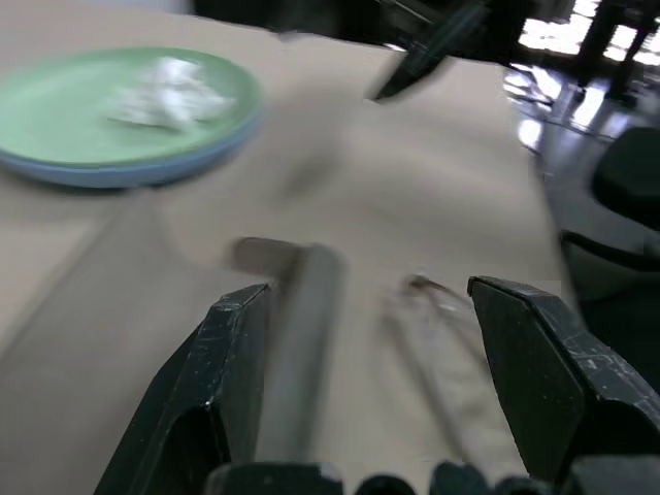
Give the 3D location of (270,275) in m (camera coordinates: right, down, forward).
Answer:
(-0.029, 0.013, 0.200)

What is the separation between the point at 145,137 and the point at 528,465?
0.293m

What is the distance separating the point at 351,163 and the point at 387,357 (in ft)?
0.512

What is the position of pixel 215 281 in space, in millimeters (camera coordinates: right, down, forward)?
(-56, 15, 199)

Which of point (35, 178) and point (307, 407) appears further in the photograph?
point (35, 178)

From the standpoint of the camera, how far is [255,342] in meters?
0.082

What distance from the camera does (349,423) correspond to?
15.8 centimetres

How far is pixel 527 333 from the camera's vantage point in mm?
75

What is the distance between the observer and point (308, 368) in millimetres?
141

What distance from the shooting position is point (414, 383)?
173mm

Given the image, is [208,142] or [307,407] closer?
[307,407]

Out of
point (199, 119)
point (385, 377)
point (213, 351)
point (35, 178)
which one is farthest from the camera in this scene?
point (199, 119)

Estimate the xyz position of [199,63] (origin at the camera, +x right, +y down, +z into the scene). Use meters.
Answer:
(-0.114, -0.163, 0.352)

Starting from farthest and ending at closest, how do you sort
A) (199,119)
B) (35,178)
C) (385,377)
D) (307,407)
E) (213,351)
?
(199,119) → (35,178) → (385,377) → (307,407) → (213,351)

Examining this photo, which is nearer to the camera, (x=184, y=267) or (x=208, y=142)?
(x=184, y=267)

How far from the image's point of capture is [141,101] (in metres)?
0.314

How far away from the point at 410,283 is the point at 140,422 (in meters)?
0.171

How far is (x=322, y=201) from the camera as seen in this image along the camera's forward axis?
258mm

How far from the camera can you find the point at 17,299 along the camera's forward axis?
0.585ft

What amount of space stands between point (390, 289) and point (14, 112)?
0.934 feet

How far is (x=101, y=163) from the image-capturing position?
23.3 centimetres

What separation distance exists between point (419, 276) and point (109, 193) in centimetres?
18.7

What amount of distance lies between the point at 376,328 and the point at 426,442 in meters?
0.055
